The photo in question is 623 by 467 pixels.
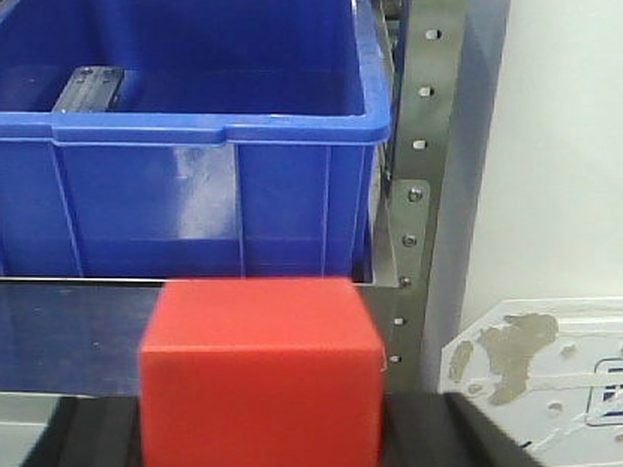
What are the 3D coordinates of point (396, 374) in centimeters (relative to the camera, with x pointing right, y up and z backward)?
(9.2, -15.4, -81.0)

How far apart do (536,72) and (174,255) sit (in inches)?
16.22

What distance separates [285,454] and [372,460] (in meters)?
0.012

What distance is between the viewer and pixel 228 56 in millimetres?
952

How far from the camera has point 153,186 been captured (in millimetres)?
553

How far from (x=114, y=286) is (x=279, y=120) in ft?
0.626

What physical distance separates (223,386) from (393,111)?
62.9 centimetres

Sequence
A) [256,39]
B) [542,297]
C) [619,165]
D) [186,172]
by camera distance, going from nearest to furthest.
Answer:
[186,172] → [619,165] → [542,297] → [256,39]

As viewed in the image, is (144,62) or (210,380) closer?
(210,380)

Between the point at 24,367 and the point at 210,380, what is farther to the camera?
the point at 24,367

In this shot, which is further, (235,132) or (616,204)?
(616,204)

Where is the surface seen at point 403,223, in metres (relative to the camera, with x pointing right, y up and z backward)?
(0.088, 0.009, -0.713)

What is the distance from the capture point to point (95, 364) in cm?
49.3

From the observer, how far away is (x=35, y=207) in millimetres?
561

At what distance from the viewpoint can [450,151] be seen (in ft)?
2.943

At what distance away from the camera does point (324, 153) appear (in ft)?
1.767

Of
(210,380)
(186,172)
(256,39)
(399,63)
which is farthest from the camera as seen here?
(256,39)

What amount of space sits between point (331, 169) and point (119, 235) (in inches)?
7.04

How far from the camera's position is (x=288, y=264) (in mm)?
605

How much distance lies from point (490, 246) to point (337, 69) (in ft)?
0.960

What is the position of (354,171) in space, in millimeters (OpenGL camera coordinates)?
(32, 46, -554)

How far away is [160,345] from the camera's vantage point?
0.312 ft

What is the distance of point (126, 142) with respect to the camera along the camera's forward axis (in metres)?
0.514
